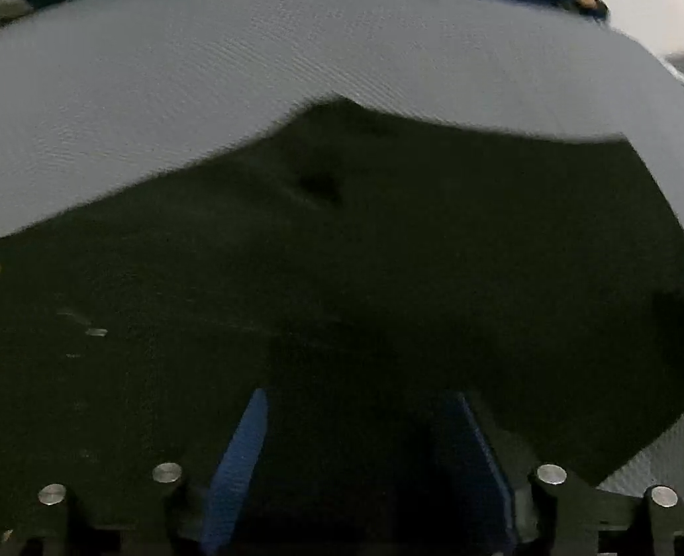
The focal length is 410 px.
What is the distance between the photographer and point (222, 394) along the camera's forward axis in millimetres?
143

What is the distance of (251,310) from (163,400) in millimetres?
50

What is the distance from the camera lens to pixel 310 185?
19.7cm

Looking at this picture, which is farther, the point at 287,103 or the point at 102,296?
the point at 287,103

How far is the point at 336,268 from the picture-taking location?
6.98 inches

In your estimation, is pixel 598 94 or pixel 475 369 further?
pixel 598 94

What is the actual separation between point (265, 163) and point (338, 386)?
11.8 cm

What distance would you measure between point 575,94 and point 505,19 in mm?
159

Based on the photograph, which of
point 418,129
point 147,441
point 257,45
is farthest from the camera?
point 257,45

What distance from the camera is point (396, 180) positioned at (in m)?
0.207

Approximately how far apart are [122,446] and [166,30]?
344mm

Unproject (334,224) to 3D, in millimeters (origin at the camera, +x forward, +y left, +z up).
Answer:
(188, 4, 25)

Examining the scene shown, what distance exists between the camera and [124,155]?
0.219 m

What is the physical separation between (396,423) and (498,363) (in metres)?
0.053

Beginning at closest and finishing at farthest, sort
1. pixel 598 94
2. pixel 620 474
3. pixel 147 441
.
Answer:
pixel 147 441, pixel 620 474, pixel 598 94

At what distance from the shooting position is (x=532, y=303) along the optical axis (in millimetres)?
183

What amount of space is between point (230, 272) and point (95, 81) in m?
0.232

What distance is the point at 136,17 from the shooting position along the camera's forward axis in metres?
0.311

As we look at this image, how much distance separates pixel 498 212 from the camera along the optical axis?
0.210m

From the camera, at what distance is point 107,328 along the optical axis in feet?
0.465

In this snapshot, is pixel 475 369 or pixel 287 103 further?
pixel 287 103

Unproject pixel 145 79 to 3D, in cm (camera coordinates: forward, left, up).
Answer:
(25.6, 14.9, 14.9)

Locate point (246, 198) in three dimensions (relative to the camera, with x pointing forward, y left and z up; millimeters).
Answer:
(188, 45, 37)
